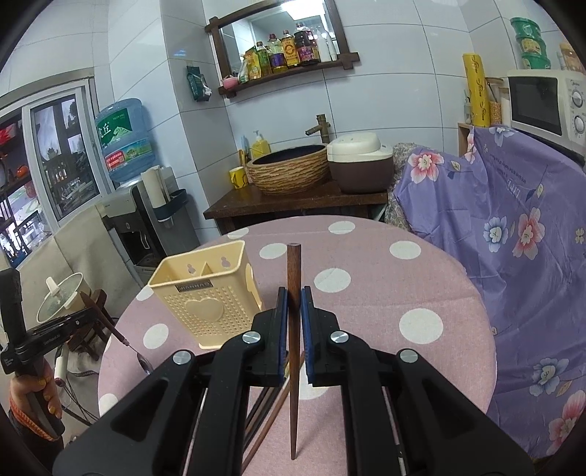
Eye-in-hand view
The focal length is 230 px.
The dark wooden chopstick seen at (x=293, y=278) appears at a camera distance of 111 mm.
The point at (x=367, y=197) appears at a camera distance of 747 mm.
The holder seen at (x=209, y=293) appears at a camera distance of 265 mm.
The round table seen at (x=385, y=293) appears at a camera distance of 360 mm.
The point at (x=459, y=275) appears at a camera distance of 332 mm.
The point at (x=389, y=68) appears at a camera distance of 813 mm.
